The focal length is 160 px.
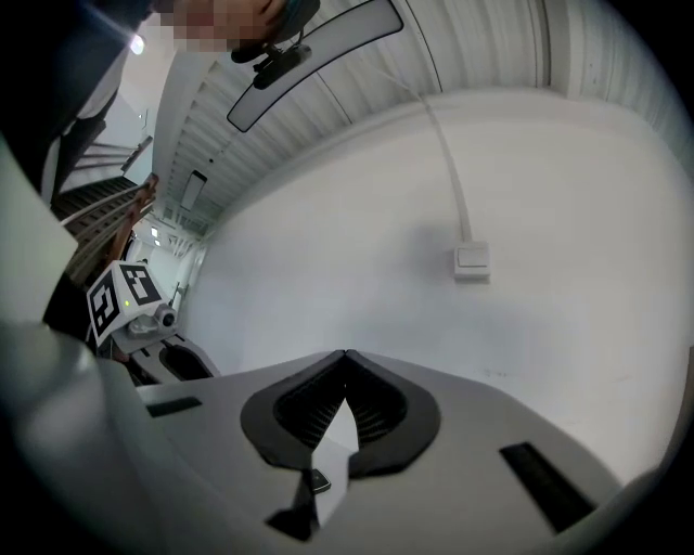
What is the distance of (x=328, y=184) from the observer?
81.6cm

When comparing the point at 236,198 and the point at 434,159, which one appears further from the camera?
the point at 236,198

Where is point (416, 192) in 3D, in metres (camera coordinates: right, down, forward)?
(0.247, -0.286, 0.521)

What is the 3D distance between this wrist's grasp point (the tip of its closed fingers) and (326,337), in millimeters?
456

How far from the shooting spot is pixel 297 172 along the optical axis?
3.615ft

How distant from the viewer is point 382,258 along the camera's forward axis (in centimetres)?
51.4

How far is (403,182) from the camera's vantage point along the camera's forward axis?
564 millimetres

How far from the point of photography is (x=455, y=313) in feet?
1.166

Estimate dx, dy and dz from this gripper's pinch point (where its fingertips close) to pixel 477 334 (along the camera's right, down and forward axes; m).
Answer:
(0.314, 0.092, 0.206)

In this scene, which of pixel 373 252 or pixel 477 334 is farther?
pixel 373 252

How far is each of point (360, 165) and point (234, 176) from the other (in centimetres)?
180.9

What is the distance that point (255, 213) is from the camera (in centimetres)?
127.3

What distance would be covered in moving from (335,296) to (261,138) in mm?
1629

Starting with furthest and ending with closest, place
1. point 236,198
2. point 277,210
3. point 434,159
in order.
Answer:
point 236,198 → point 277,210 → point 434,159

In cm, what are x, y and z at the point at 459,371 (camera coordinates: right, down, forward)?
(26.3, 23.2, 30.7)

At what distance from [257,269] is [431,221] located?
3.067ft

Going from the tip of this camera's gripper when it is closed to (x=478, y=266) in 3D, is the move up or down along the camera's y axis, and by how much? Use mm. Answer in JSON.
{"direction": "up", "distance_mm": 69}

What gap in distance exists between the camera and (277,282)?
770mm

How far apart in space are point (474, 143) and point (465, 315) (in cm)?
66.0

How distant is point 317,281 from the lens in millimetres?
629

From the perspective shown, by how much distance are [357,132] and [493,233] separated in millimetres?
1039

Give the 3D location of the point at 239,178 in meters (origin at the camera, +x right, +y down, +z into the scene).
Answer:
(-1.338, -1.174, 1.644)

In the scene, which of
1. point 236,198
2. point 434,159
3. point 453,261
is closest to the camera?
point 453,261

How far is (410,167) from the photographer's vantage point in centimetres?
57.0

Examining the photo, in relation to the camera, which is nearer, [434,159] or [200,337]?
[434,159]

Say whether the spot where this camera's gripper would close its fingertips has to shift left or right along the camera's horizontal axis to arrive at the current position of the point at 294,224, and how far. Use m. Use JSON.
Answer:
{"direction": "left", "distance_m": 0.282}

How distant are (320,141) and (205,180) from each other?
1357 millimetres
